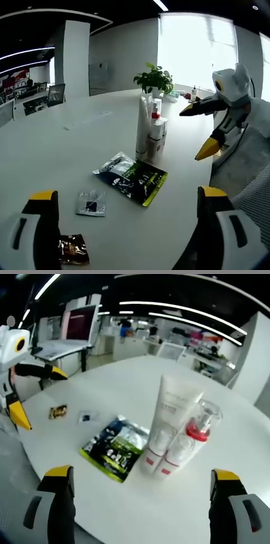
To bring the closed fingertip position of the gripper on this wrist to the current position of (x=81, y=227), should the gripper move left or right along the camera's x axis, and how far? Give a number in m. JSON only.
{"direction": "left", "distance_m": 0.085}

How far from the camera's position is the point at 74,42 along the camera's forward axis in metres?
1.912

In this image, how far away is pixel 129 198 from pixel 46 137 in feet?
1.418

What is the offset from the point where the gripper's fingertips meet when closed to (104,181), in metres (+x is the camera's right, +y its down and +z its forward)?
(-0.061, 0.061, 0.140)

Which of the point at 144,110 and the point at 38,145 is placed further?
the point at 38,145

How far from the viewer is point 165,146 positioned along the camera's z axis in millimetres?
408

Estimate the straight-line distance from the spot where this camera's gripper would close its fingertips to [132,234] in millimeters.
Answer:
130

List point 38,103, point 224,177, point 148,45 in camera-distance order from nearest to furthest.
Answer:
point 224,177, point 38,103, point 148,45

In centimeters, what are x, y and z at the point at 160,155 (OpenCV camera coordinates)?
(7.7, 6.1, 34.7)

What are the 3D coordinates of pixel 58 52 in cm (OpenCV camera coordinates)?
(-187.2, -209.1, 194.6)

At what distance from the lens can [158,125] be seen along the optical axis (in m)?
0.278

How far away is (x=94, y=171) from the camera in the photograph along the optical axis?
28.5 centimetres

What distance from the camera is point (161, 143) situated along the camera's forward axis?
314mm

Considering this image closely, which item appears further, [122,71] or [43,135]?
[122,71]

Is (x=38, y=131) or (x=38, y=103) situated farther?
(x=38, y=103)

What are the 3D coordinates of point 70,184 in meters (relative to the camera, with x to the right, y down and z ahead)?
(-0.156, 0.122, 0.239)

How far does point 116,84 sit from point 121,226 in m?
3.260

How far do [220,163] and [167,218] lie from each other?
24.7cm

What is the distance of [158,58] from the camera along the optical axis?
220.7 centimetres

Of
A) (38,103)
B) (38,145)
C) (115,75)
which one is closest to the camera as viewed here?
(38,145)

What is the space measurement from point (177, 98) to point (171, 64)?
1391 mm

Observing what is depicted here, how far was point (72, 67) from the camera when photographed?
7.262 feet

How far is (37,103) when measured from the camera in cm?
189.0

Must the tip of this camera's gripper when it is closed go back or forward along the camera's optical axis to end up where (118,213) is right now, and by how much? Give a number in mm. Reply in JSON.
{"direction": "forward", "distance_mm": 71}

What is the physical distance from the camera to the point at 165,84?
3.320ft

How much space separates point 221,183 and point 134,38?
320.2cm

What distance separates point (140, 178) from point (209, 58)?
2.604 meters
